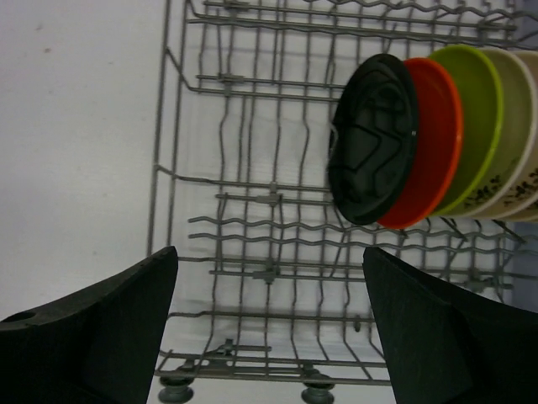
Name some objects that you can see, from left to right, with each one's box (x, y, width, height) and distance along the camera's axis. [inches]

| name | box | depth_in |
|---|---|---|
| gray dish rack | [147, 0, 391, 403] | 14.2 |
| black plastic bowl | [328, 54, 91, 171] | 11.0 |
| red bowl | [378, 58, 85, 171] | 9.7 |
| green bowl | [430, 45, 74, 170] | 9.7 |
| beige bowl | [469, 51, 69, 170] | 10.2 |

